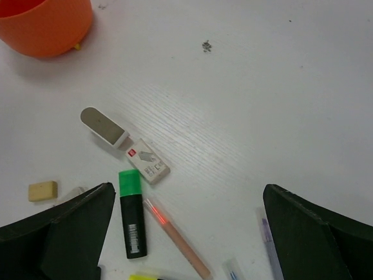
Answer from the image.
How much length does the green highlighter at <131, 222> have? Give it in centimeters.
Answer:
About 10.3 cm.
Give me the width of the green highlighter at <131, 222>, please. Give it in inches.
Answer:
About 1.0 in.
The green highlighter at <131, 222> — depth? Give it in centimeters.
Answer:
About 29.9 cm.
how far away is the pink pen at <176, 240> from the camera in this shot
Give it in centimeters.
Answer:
About 29.6 cm.
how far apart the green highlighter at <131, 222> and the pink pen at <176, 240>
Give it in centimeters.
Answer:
About 5.7 cm.
